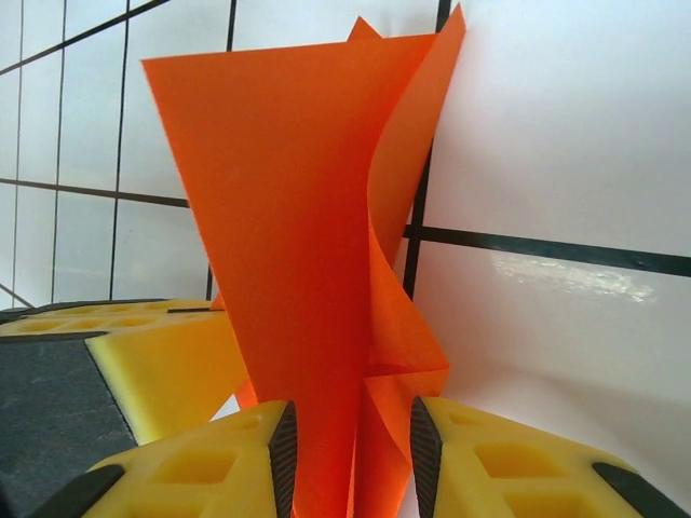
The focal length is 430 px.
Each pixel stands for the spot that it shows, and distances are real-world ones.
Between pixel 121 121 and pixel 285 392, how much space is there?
21.3 cm

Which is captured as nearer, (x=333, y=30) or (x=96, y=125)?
(x=333, y=30)

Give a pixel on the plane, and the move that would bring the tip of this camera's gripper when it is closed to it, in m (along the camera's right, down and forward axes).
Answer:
(293, 239), offset (-0.014, -0.040, 0.003)

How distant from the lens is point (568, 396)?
99 millimetres

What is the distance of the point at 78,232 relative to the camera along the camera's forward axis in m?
0.28

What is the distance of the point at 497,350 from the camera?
4.32 inches

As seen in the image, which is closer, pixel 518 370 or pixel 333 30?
pixel 518 370

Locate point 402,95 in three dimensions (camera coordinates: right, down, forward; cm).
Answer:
(1.4, -4.2, 10.6)

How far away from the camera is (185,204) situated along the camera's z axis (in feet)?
0.66

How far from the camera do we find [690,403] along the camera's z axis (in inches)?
3.36

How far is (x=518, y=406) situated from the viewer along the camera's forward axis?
0.349ft

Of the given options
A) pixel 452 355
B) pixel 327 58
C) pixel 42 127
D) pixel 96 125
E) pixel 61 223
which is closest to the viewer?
pixel 327 58

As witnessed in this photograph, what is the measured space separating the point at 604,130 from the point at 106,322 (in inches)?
5.13

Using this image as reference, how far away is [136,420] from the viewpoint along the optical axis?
0.09 metres

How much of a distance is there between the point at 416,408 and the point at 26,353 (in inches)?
3.34

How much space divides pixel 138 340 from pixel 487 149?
9.7 cm

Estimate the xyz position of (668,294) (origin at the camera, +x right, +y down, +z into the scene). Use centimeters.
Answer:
(6.7, 0.6, 8.7)

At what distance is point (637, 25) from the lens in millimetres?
90
